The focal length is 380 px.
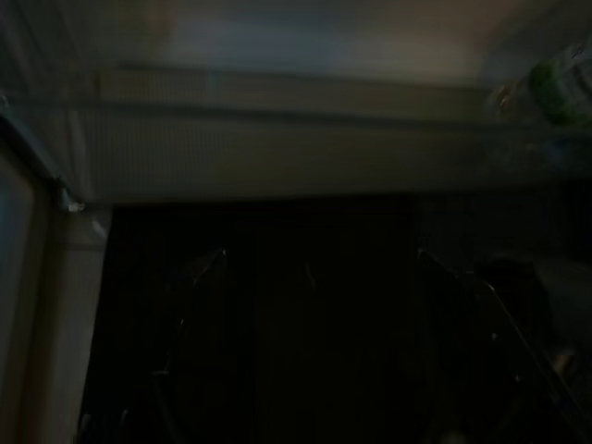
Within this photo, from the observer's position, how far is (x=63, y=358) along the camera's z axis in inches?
15.58

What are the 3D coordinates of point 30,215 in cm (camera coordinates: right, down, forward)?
(-29.8, -0.5, 41.3)

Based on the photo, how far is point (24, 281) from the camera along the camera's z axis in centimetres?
40.0

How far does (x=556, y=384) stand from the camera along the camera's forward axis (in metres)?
0.064

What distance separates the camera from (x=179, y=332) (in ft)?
0.247

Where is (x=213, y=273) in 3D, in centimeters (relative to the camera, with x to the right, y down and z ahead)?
(-2.3, 1.4, 10.0)

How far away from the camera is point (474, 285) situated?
0.088 m

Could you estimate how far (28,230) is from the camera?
1.352 feet

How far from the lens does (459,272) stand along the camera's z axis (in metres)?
0.094

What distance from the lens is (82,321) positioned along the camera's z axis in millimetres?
420

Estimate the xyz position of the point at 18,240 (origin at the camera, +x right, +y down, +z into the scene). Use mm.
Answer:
(-298, 22, 397)

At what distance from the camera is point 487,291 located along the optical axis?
0.085 meters
